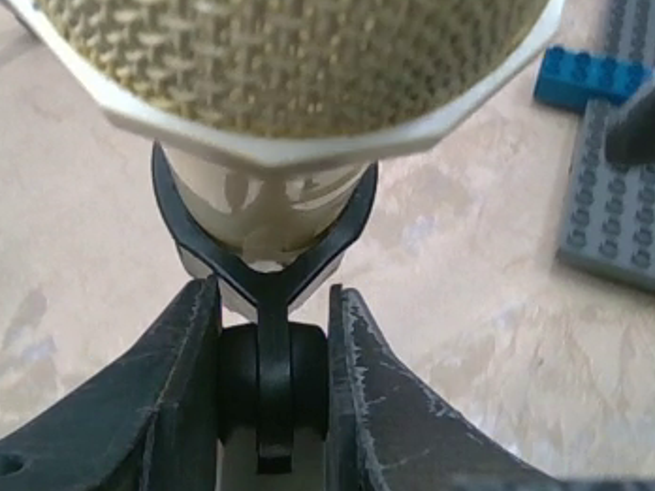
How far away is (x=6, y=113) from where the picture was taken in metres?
0.462

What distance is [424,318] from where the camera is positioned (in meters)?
0.395

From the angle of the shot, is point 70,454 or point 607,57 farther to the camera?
point 607,57

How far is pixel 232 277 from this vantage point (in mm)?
130

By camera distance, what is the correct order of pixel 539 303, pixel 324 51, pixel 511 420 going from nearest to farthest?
pixel 324 51, pixel 511 420, pixel 539 303

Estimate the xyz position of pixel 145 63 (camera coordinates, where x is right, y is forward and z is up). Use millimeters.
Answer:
(-16, 72, 16)

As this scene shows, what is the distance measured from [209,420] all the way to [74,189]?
0.326 metres

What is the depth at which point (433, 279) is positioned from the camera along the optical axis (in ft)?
1.346

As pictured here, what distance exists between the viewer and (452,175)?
0.460 metres

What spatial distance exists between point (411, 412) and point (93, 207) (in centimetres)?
35.8

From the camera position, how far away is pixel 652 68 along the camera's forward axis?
0.487 meters

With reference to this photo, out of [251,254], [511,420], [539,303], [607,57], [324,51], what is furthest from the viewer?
[607,57]

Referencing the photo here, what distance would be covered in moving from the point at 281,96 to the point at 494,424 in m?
0.315

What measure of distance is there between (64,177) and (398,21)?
0.397m

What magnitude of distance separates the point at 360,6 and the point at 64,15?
2.8 cm

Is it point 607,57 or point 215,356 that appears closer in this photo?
point 215,356

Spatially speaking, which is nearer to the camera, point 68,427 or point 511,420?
point 68,427

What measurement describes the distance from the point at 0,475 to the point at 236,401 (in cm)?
5.8

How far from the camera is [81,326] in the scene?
376 millimetres

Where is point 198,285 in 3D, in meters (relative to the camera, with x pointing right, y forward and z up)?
(-0.022, 0.141, -0.007)

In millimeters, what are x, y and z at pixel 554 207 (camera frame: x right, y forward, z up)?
(126, 450, 21)

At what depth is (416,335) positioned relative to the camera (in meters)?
0.389

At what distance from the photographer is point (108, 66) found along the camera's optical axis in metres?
0.075
